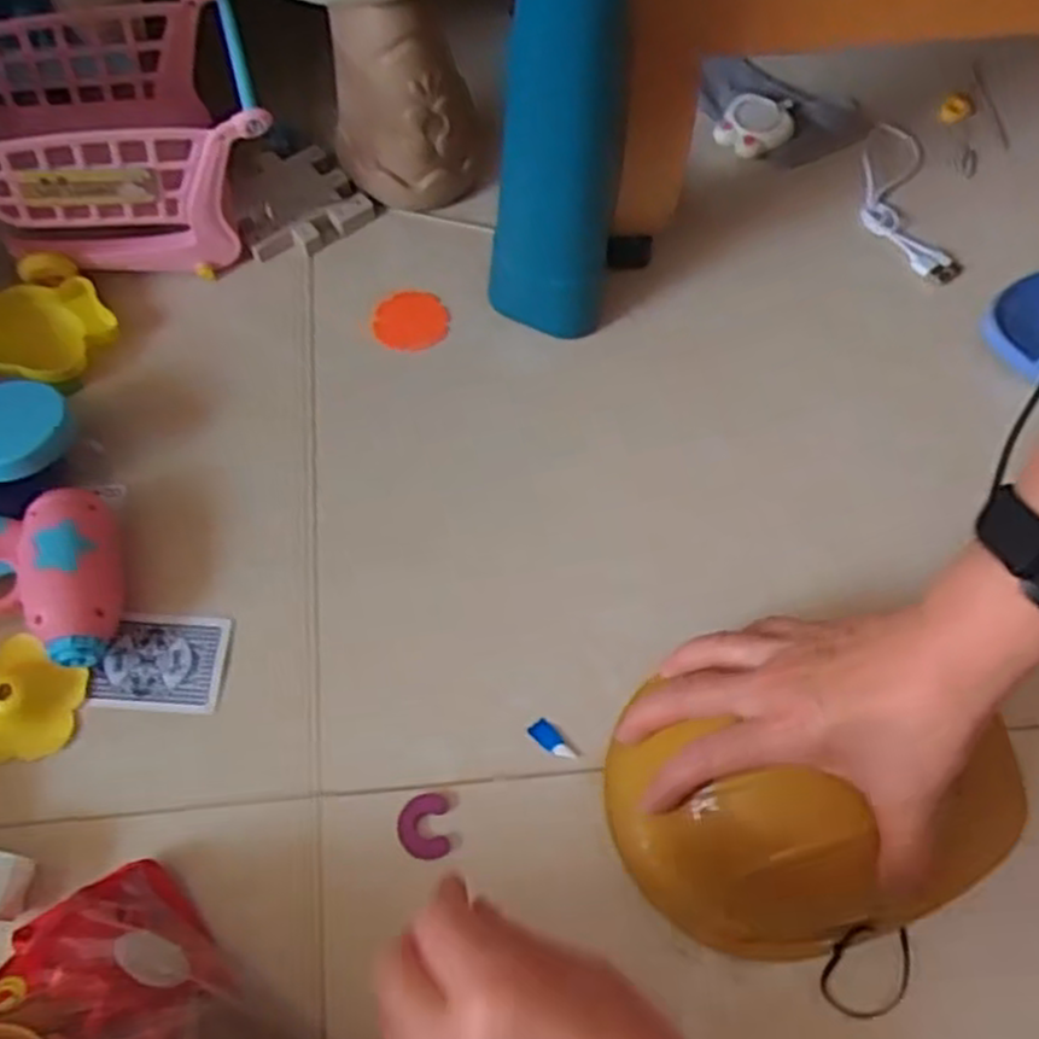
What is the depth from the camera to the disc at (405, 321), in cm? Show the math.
Opposite edges: (370, 321), (450, 321)
Physical size across the view ≈ 5.3 cm
Size in the image = 450 - 370 = 80 px
Focal length ≈ 940 px
Distance = focal length × physical size / size in the image = 940 × 5.3 / 80 = 62.3 cm
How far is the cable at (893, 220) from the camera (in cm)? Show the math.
Opposite edges: (880, 122), (934, 285)
Physical size across the view ≈ 12.1 cm
Size in the image = √((934 - 880)² + (285 - 122)²) = 172 px
Distance = focal length × physical size / size in the image = 940 × 12.1 / 172 = 66.1 cm
